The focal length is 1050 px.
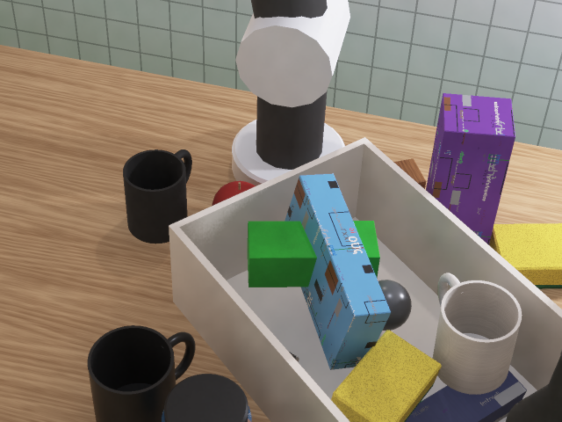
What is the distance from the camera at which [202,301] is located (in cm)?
109.1

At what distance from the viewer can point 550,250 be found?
119.6 centimetres

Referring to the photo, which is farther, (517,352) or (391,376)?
(517,352)

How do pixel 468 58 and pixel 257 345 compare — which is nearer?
pixel 257 345

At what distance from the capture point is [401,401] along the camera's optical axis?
983 millimetres

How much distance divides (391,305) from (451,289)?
7.3cm

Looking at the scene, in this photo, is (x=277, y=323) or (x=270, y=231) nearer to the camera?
(x=270, y=231)

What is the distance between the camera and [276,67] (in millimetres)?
1157

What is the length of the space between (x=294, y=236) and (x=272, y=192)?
9.1 centimetres

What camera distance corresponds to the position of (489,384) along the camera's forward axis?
1.027 m

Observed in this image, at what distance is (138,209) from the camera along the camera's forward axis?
120.0 centimetres

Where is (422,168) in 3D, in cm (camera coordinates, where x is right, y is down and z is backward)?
(18.2, -5.5, -134.4)

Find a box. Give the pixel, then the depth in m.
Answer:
[338,273], 1.000 m

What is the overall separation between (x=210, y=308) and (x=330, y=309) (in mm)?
133

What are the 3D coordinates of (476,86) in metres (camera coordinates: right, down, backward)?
(0.291, -0.185, -1.564)

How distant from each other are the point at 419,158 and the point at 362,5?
0.944 ft

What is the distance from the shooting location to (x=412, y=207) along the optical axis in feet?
3.802

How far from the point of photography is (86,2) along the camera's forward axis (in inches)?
64.71
